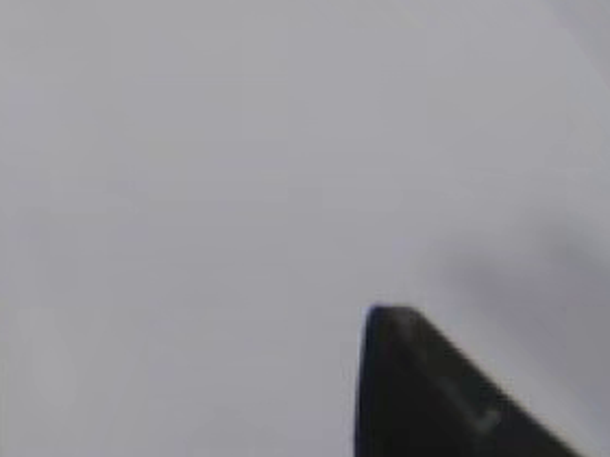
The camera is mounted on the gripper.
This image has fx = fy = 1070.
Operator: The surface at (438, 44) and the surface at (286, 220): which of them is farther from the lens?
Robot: surface at (438, 44)
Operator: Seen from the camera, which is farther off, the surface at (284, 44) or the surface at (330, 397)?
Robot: surface at (284, 44)
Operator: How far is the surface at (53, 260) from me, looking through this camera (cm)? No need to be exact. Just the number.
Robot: 32
